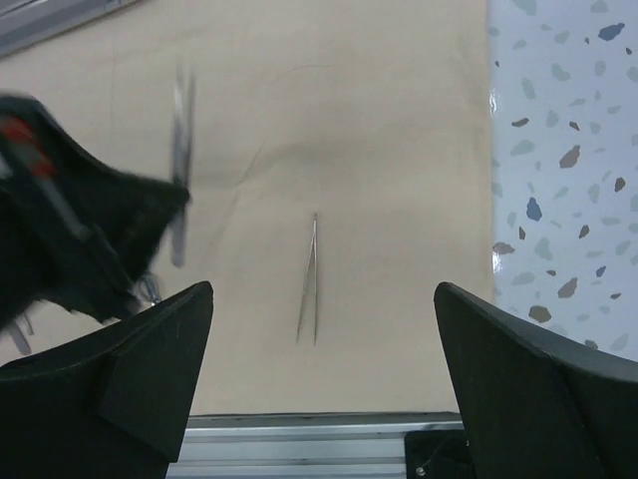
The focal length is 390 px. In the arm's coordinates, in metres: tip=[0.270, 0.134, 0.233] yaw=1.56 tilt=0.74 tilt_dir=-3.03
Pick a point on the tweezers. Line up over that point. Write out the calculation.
Tweezers: pixel (313, 239)
Going straight down, the gripper lands at: (352, 231)
Error right in the picture ≈ -0.037 m
Error up in the picture ≈ -0.007 m
Picture right, in the arm's axes = (cos(yaw), sin(yaw)) = (cos(1.56), sin(1.56)) = (0.011, 1.000)
Picture up, in the arm's axes = (-sin(yaw), cos(yaw)) = (-1.000, 0.011)
Move = error right × picture right + error up × picture up = -0.037 × (0.011, 1.000) + (-0.007) × (-1.000, 0.011) = (0.007, -0.037) m
Goal = tip + move = (0.270, 0.134) + (0.007, -0.037) = (0.277, 0.097) m
Length of the move = √(0.007² + (-0.037)²) = 0.038 m
Lined up to begin with (within 0.02 m)? 0.038 ≥ 0.02, so no
